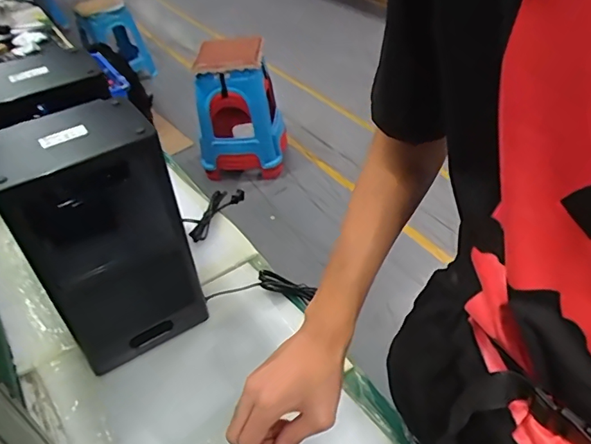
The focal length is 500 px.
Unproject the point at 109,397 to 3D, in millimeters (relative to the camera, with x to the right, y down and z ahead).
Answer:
(-270, 255, 730)

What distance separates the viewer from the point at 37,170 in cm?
55.2

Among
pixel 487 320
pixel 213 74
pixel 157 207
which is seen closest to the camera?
pixel 487 320

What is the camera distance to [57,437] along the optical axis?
716 mm

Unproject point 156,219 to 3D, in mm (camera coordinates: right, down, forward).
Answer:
(-184, -3, 663)

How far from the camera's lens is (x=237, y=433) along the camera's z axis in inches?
17.06

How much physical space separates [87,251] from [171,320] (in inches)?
7.81

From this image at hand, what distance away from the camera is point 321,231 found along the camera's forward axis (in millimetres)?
2352

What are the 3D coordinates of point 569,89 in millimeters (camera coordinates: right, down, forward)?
(126, -61, 229)

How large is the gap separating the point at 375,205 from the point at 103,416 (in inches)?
20.30

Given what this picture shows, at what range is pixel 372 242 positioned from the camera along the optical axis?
17.76 inches

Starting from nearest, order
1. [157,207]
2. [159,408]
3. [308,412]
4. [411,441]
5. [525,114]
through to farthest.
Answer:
[525,114], [308,412], [411,441], [157,207], [159,408]

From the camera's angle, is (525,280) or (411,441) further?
(411,441)

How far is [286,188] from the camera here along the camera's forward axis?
2.42 metres

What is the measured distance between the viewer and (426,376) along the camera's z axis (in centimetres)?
43.7

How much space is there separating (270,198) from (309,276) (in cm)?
41.1

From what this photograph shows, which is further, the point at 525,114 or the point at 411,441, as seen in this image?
the point at 411,441

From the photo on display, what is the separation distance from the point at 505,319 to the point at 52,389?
0.69 m

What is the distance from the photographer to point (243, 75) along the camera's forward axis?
1986 millimetres

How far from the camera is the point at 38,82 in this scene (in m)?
0.74

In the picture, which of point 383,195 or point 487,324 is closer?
point 487,324

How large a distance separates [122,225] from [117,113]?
5.57 inches

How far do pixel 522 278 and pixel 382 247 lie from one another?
0.17 metres
